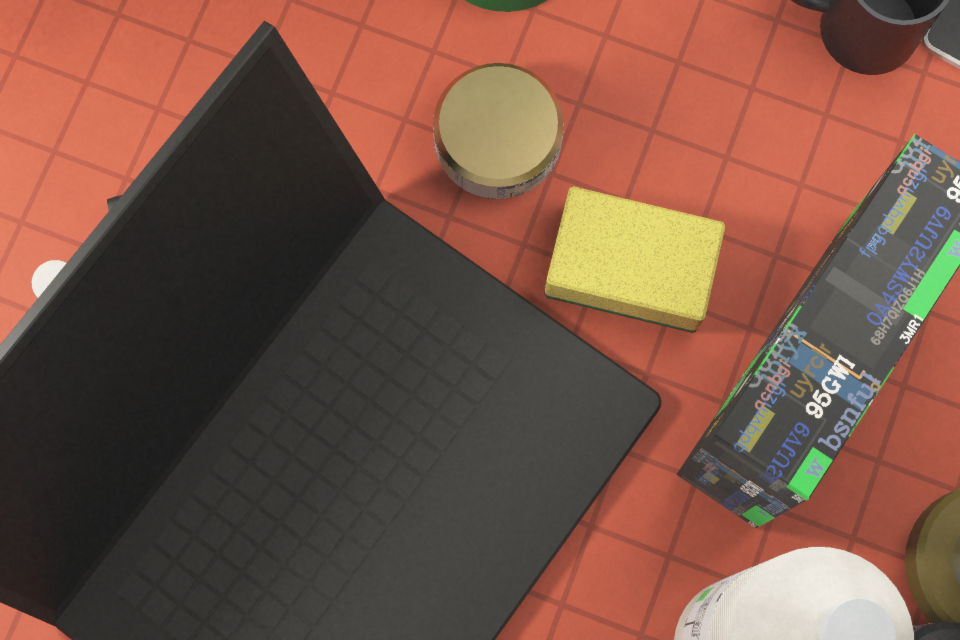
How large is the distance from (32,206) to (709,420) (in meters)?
0.47

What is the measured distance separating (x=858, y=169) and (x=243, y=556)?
0.47 m

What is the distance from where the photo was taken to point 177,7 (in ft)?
3.58

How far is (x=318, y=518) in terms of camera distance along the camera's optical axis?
100.4 centimetres

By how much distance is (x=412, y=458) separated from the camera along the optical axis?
101.2cm

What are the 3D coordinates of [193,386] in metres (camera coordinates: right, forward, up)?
(-0.175, 0.979, -0.041)

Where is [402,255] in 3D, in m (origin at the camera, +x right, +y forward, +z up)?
(-0.050, 1.042, 0.042)

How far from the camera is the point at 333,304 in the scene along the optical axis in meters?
1.03

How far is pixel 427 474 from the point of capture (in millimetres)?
1010

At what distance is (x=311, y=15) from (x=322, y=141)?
0.555 feet

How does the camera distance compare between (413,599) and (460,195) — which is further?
(460,195)

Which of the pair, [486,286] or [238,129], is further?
[486,286]

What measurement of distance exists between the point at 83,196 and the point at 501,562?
367 millimetres

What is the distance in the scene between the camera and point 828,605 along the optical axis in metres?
0.72

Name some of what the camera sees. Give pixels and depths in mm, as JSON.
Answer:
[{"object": "sponge", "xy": [634, 260], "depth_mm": 1013}, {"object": "can", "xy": [498, 130], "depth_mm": 1037}]

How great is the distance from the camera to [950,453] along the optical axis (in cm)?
102.6

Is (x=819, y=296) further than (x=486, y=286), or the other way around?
(x=486, y=286)

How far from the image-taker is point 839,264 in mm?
879
